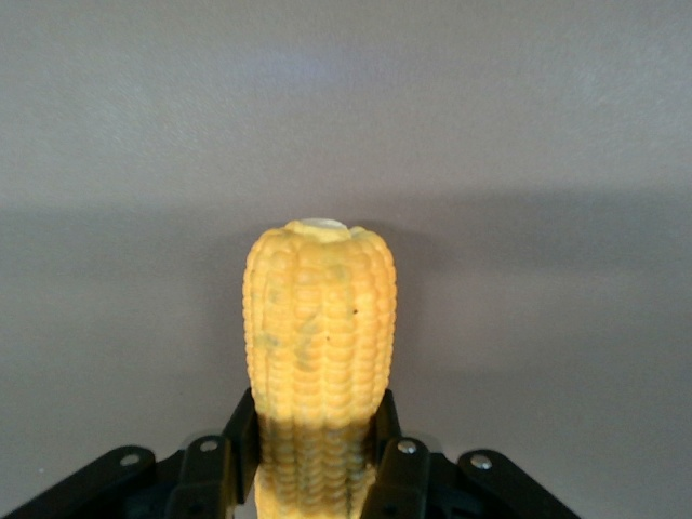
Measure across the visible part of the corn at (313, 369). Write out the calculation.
Actual span: about 4.6 cm
Edge pixels: (248, 369), (388, 369)
Apparent span = 388 - 248 = 140 px
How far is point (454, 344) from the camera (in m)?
0.17
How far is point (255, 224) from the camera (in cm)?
16.1
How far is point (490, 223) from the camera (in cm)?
15.7
